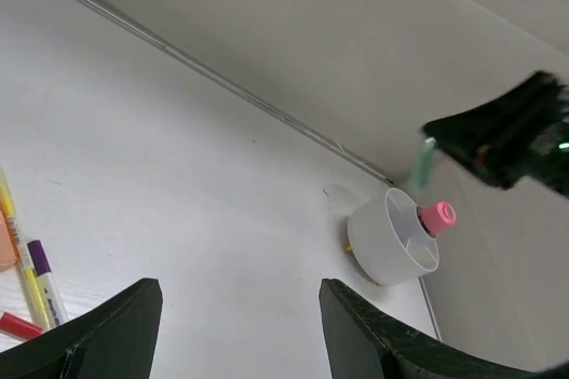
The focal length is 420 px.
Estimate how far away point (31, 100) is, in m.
0.409
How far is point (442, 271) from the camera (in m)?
0.889
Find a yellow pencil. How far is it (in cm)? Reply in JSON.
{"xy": [26, 266], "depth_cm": 33.4}
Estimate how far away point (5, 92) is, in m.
0.394
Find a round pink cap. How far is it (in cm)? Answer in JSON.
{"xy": [438, 217], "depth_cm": 62.7}
